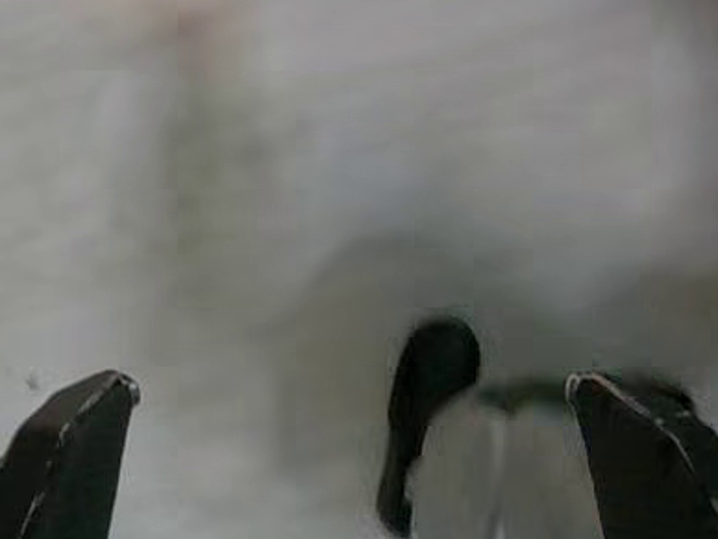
Q: How much distance separates the camera from the surface at (x=648, y=436) (millimetres)?
A: 93 millimeters
Q: Compute the depth of the surface at (x=297, y=93) in camera coordinates. Measure in millimetres.
A: 612 millimeters
Q: Taking depth into account, what's the distance between the surface at (x=396, y=176) and the surface at (x=297, y=93) (millimetres)?
A: 106 millimeters
Q: Depth of the surface at (x=372, y=517) from the viewer (millimetres)?
A: 620 millimeters
Q: Distance of the surface at (x=489, y=360) from the lens (millimetres)?
A: 619 millimeters
